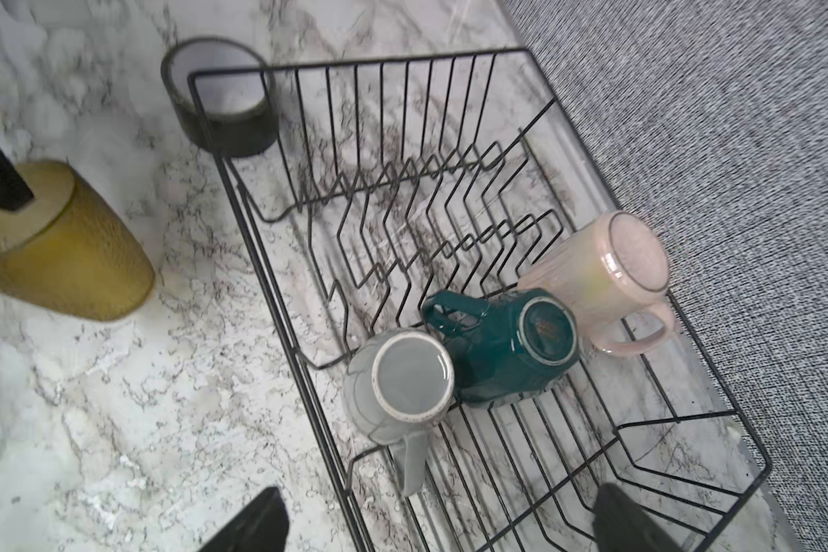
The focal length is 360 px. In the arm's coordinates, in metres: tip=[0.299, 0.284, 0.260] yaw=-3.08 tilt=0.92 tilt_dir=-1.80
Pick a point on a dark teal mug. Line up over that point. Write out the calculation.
Dark teal mug: at (510, 338)
Spot straight below the gripper: (342, 481)
Offset right in the picture ~ 0.090 m
Offset up in the picture ~ 0.088 m
Picture right, in the arm's axes = (cos(yaw), sin(yaw)) = (cos(-3.08), sin(-3.08)) = (-0.998, -0.062)
Picture up, in the arm's axes = (-sin(yaw), cos(yaw)) = (0.062, -0.998)
Move = offset right * picture right + offset up * picture up = 0.090 * (-0.998, -0.062) + 0.088 * (0.062, -0.998) = (-0.084, -0.093) m
Goal = tip + move = (0.299, 0.284) + (-0.084, -0.093) = (0.215, 0.191) m
Distance to move = sqrt((-0.084)**2 + (-0.093)**2) = 0.125 m
Lined up already (within 0.02 m)? 0.125 >= 0.02, so no
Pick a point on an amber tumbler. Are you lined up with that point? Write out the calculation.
Amber tumbler: at (58, 253)
Spot straight below the gripper: (342, 481)
Offset right in the picture ~ -0.197 m
Offset up in the picture ~ 0.124 m
Picture right, in the arm's axes = (cos(yaw), sin(yaw)) = (cos(-3.08), sin(-3.08)) = (-0.998, -0.062)
Picture up, in the arm's axes = (-sin(yaw), cos(yaw)) = (0.062, -0.998)
Move = offset right * picture right + offset up * picture up = -0.197 * (-0.998, -0.062) + 0.124 * (0.062, -0.998) = (0.204, -0.112) m
Goal = tip + move = (0.299, 0.284) + (0.204, -0.112) = (0.503, 0.172) m
Distance to move = sqrt(0.204**2 + (-0.112)**2) = 0.233 m
Lined up (within 0.02 m)? 0.233 >= 0.02, so no
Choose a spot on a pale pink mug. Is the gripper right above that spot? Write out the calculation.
Pale pink mug: at (606, 271)
Spot straight below the gripper: (342, 481)
Offset right in the picture ~ 0.181 m
Offset up in the picture ~ 0.150 m
Picture right, in the arm's axes = (cos(yaw), sin(yaw)) = (cos(-3.08), sin(-3.08)) = (-0.998, -0.062)
Picture up, in the arm's axes = (-sin(yaw), cos(yaw)) = (0.062, -0.998)
Move = offset right * picture right + offset up * picture up = 0.181 * (-0.998, -0.062) + 0.150 * (0.062, -0.998) = (-0.171, -0.161) m
Goal = tip + move = (0.299, 0.284) + (-0.171, -0.161) = (0.128, 0.123) m
Distance to move = sqrt((-0.171)**2 + (-0.161)**2) = 0.235 m
Lined up (within 0.02 m)? 0.235 >= 0.02, so no
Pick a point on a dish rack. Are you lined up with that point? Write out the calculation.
Dish rack: at (463, 188)
Spot straight below the gripper: (342, 481)
Offset right in the picture ~ 0.115 m
Offset up in the picture ~ 0.318 m
Picture right, in the arm's axes = (cos(yaw), sin(yaw)) = (cos(-3.08), sin(-3.08)) = (-0.998, -0.062)
Picture up, in the arm's axes = (-sin(yaw), cos(yaw)) = (0.062, -0.998)
Move = offset right * picture right + offset up * picture up = 0.115 * (-0.998, -0.062) + 0.318 * (0.062, -0.998) = (-0.095, -0.324) m
Goal = tip + move = (0.299, 0.284) + (-0.095, -0.324) = (0.204, -0.040) m
Distance to move = sqrt((-0.095)**2 + (-0.324)**2) = 0.338 m
Lined up (within 0.02 m)? 0.338 >= 0.02, so no
